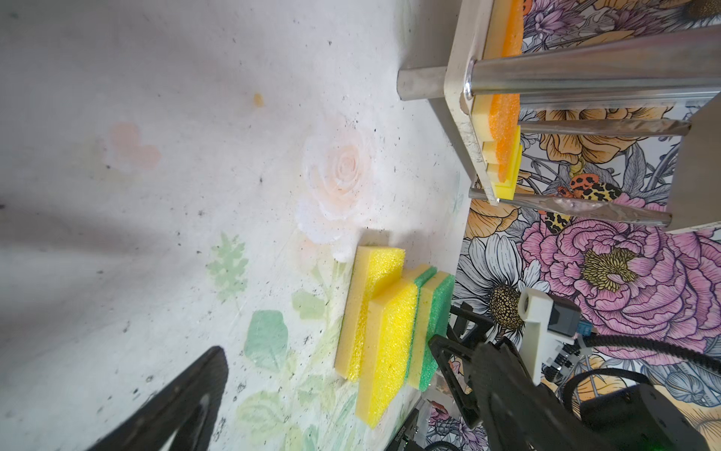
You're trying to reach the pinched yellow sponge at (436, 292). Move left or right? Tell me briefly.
Right, judging by the image.
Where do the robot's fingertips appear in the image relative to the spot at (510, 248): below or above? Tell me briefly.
In the image, the robot's fingertips are below the spot at (510, 248).
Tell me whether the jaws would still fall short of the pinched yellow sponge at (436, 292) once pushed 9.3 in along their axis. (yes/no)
no
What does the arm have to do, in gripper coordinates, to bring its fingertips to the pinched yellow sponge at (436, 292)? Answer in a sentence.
You'd move 3.6 in right, 4.0 in down and 5.9 in forward.
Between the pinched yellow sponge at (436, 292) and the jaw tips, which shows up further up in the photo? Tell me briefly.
In the photo, the pinched yellow sponge at (436, 292) appears further up.
